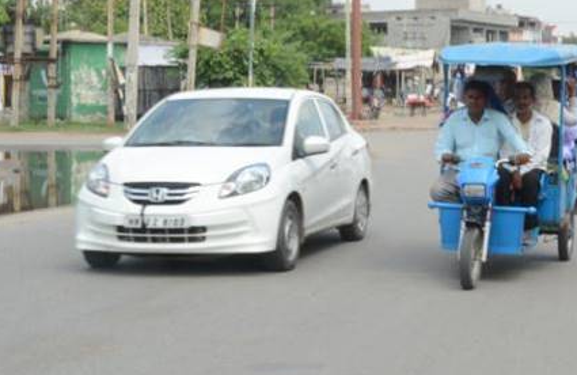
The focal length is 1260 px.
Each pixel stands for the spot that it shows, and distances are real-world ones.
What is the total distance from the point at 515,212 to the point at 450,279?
82cm

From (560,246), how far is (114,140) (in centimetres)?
442

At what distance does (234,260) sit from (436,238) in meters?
2.93

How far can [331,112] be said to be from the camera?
13543 mm

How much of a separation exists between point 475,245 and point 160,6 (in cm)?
6873

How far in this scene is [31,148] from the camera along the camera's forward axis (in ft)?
108

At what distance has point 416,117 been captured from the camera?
57.1 meters

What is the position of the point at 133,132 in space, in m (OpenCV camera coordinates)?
(-1.47, -0.53, 12.12)

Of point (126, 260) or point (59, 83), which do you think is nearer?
point (126, 260)

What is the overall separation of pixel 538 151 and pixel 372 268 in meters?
1.87

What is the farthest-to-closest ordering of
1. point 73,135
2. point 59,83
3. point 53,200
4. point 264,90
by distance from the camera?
point 59,83 → point 73,135 → point 53,200 → point 264,90

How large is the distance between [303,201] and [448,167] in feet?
4.69

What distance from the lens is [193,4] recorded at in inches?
1538

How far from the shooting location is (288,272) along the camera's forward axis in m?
11.3

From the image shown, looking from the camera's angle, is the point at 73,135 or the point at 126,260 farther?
the point at 73,135

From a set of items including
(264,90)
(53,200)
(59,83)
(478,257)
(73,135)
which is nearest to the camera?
(478,257)

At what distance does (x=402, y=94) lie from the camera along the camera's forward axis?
2945 inches

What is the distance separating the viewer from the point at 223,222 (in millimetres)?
10693

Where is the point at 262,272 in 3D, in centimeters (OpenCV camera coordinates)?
(-22, 75, 1130)

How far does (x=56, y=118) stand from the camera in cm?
4720

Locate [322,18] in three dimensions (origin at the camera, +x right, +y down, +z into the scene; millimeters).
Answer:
(2106, -10568, 78190)

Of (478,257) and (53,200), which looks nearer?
(478,257)

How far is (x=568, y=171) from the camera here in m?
12.0
